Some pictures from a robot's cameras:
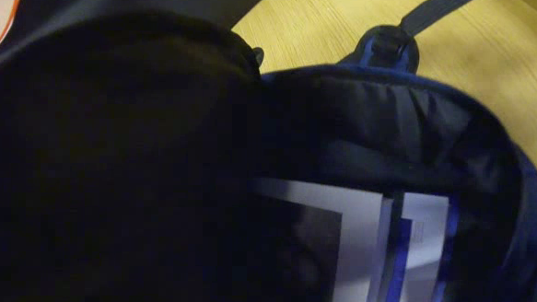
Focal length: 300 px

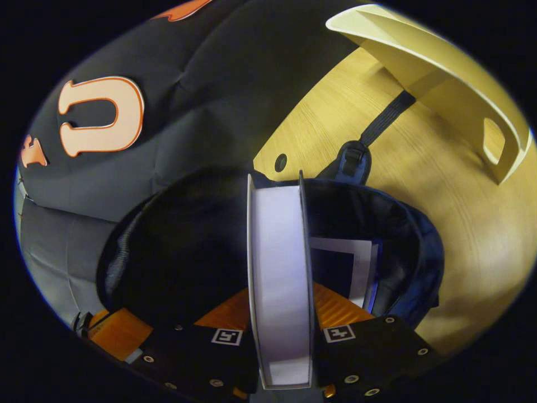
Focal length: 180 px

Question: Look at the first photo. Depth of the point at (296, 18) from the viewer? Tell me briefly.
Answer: 39.1 centimeters from the camera.

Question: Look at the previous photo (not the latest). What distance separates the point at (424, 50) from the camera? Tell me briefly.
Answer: Approximately 22.9 centimeters.

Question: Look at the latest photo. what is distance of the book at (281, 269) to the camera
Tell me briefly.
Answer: The depth is 10.7 centimeters.

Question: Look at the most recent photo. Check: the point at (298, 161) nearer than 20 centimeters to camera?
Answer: nope

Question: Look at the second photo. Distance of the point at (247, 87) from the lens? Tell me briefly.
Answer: 34.1 centimeters or so.

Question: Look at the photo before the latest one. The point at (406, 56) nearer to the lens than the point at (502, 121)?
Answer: nope

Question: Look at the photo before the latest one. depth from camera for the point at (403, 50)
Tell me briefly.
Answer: Roughly 23.5 centimeters.

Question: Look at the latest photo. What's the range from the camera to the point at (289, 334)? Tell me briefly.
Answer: About 8.3 centimeters from the camera.

